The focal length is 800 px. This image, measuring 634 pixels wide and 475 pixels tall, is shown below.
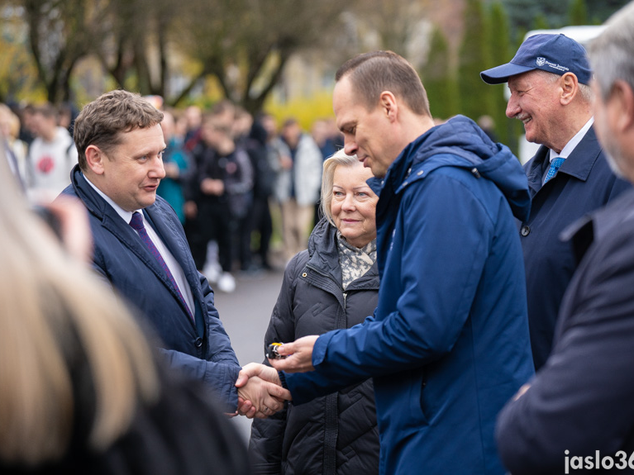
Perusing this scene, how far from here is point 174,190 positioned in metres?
11.7

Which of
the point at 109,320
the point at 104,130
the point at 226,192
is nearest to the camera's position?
the point at 109,320

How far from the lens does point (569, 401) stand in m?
1.68

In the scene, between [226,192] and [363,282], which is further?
[226,192]

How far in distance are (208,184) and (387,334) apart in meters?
9.87

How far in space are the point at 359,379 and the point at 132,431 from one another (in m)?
1.56

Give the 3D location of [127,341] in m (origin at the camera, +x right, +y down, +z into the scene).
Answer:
(-0.32, 0.17, 1.35)

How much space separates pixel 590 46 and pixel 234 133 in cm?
1156

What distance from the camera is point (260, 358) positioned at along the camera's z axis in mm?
7942

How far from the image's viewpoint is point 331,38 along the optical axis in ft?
99.1

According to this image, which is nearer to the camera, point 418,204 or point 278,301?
point 418,204

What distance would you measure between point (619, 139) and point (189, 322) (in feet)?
7.03

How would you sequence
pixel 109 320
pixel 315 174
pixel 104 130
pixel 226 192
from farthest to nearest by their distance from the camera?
pixel 315 174 > pixel 226 192 > pixel 104 130 > pixel 109 320

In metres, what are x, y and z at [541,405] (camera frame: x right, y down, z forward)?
(0.49, 0.37, 1.73)

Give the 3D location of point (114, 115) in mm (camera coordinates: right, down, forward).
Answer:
(-867, -524, 3447)

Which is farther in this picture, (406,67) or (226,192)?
(226,192)

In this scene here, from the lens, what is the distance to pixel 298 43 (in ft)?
93.3

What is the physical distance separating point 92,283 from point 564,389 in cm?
99

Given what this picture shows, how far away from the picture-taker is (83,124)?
11.4 feet

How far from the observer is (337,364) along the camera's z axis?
2761 millimetres

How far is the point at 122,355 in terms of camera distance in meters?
1.33

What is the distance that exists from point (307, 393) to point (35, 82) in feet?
58.8

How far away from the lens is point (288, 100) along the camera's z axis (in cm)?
4541
